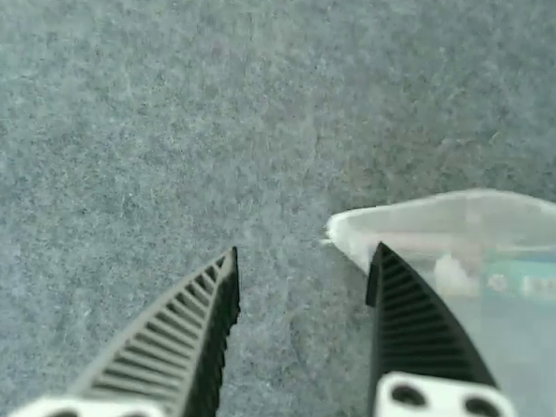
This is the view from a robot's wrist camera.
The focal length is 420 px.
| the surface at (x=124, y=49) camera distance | 290 millimeters |
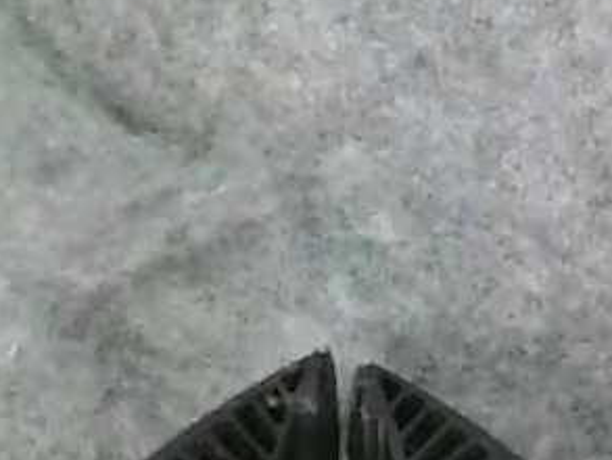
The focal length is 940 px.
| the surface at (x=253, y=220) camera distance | 147 millimeters |
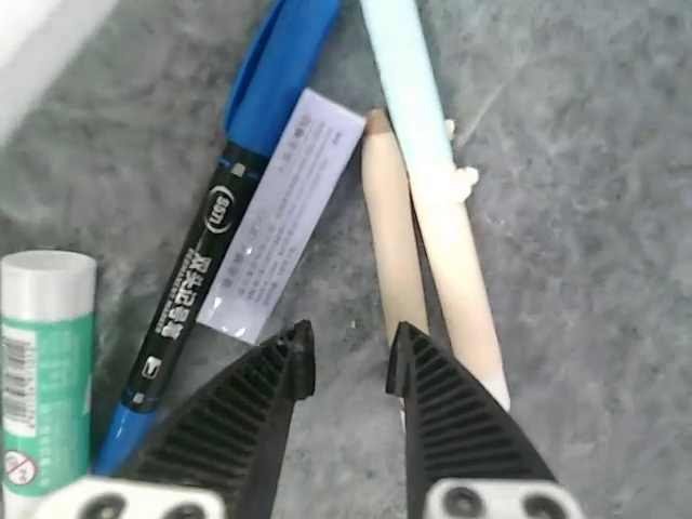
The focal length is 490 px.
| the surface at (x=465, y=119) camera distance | 125 millimeters |
